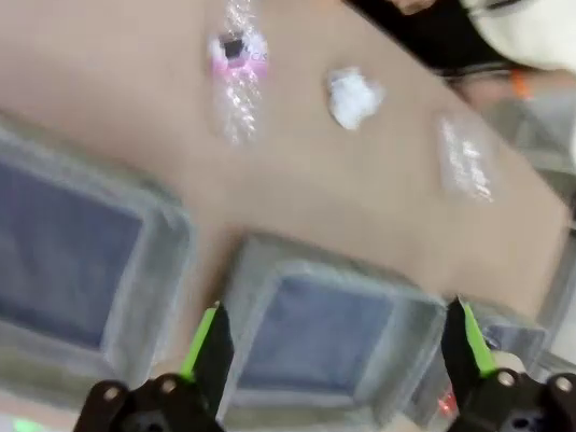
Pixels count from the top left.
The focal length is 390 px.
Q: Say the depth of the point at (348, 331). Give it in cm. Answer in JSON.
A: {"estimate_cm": 51.5}
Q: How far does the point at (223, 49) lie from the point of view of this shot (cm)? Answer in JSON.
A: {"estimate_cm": 33.3}
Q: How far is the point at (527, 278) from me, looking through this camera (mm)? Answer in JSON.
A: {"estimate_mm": 722}
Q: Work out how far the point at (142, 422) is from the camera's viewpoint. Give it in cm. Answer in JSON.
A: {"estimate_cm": 9.1}
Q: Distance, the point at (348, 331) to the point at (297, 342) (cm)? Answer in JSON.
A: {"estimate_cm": 7.8}
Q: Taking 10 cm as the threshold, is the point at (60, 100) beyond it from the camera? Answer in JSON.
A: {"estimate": true}
